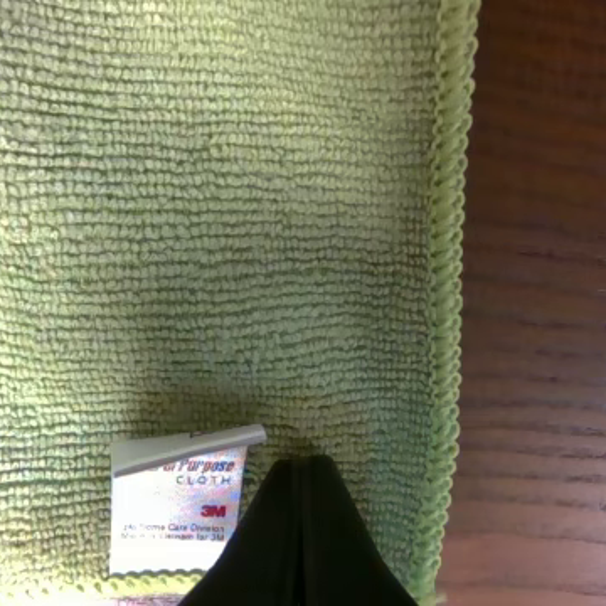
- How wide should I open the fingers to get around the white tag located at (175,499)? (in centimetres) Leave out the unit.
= 2.0
